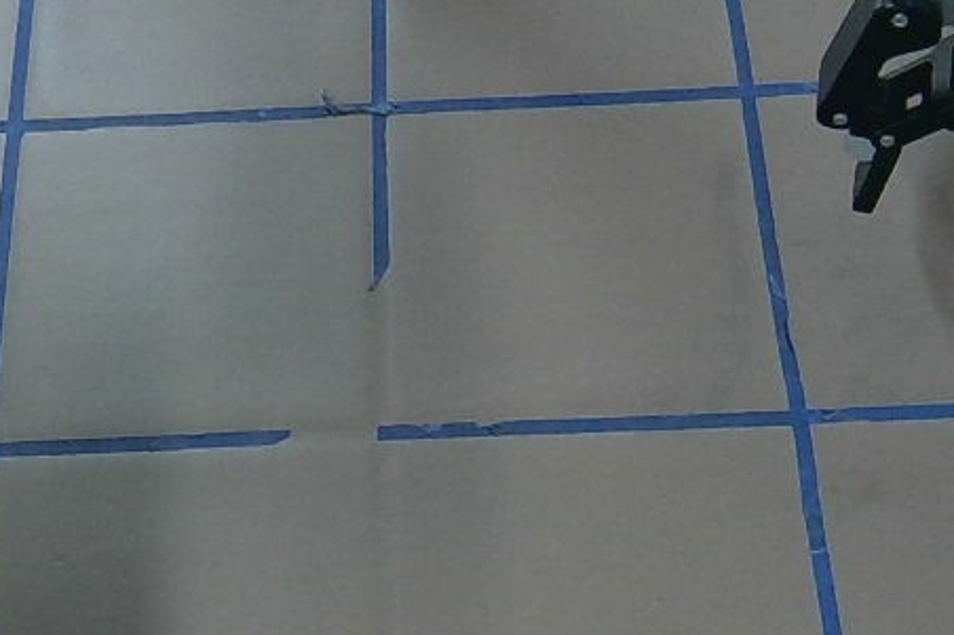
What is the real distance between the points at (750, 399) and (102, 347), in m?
0.396
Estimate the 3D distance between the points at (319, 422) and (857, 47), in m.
0.462
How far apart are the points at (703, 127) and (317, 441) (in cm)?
33.1
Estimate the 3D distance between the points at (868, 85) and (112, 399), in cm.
52.8
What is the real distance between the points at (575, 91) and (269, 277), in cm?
24.4
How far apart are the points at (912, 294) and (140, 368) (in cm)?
47.8
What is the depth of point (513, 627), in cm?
82.9
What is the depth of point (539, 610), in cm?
83.4
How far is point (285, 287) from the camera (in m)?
0.931
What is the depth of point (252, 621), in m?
0.839
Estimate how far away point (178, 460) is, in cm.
87.9
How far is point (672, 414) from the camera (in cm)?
87.5
